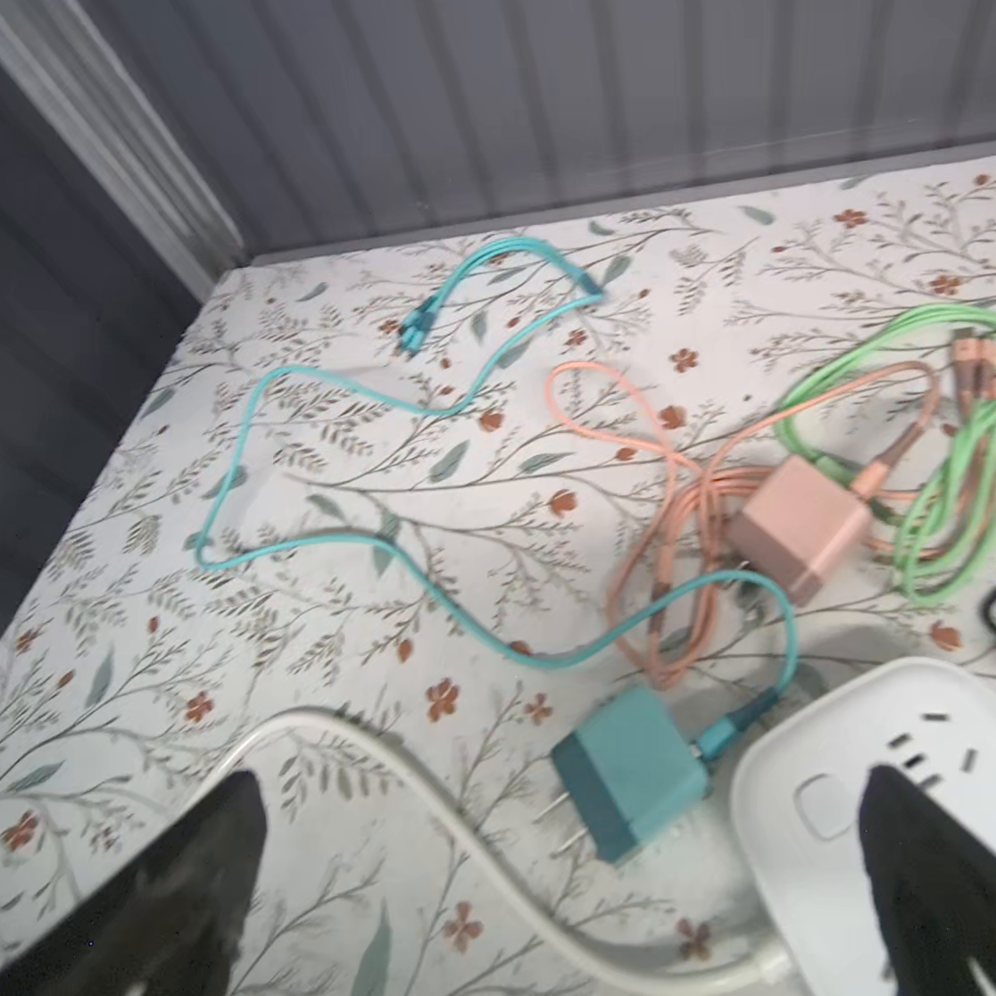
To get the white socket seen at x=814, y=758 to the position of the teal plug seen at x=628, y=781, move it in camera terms 60 mm to the left, 14 mm down and 13 mm forward.
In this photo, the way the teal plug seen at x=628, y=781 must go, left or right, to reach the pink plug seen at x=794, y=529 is right.
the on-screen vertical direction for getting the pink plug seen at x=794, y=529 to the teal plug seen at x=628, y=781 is down
